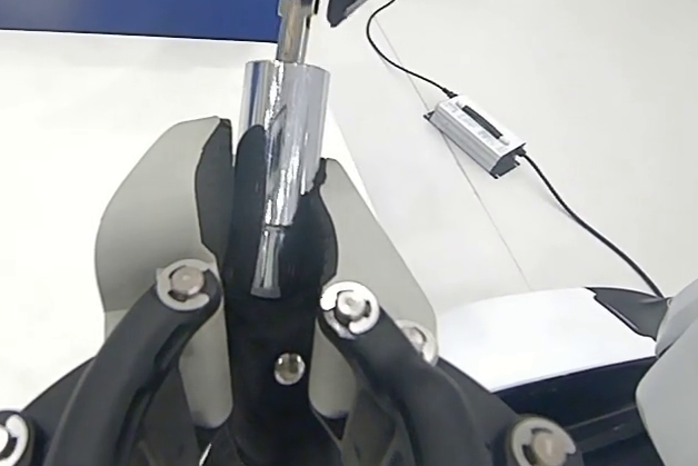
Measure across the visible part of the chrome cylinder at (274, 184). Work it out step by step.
Physical span ≈ 4.9 cm
Edge pixels: (263, 296), (288, 62)
Span in pixels = √((288 - 263)² + (296 - 62)²) = 235 px
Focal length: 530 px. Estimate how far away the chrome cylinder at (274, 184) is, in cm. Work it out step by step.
Depth = focal length · physical span / span in pixels = 530 · 4.9 / 235 = 11.1 cm
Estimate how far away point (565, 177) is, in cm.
162.8
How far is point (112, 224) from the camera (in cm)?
9.3
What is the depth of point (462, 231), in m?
1.361
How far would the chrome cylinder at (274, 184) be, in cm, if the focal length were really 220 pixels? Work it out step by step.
Depth = focal length · physical span / span in pixels = 220 · 4.9 / 235 = 4.6 cm
